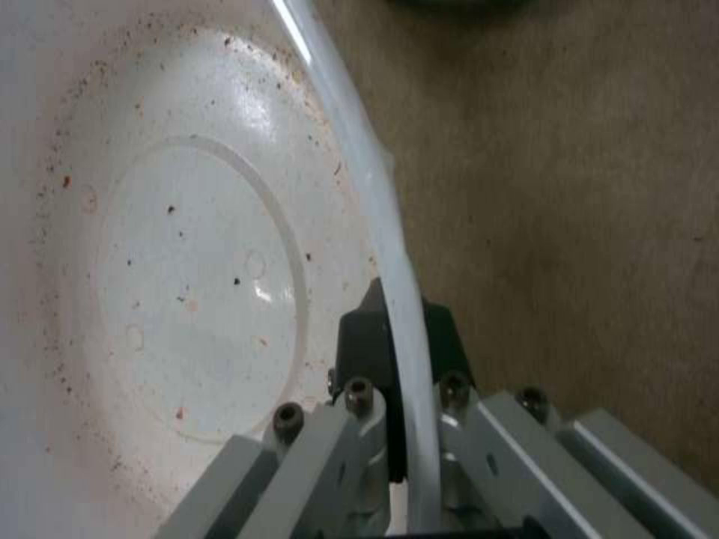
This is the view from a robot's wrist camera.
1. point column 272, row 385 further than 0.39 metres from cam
no
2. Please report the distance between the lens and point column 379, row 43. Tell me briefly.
The camera is 0.73 metres from point column 379, row 43.
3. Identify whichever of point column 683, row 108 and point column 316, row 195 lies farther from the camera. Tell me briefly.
Looks like point column 683, row 108.
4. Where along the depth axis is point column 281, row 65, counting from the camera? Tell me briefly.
The camera is 0.15 metres from point column 281, row 65.
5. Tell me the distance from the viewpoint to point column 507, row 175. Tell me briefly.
The depth is 0.69 metres.
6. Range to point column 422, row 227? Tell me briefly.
It's about 0.77 metres away.
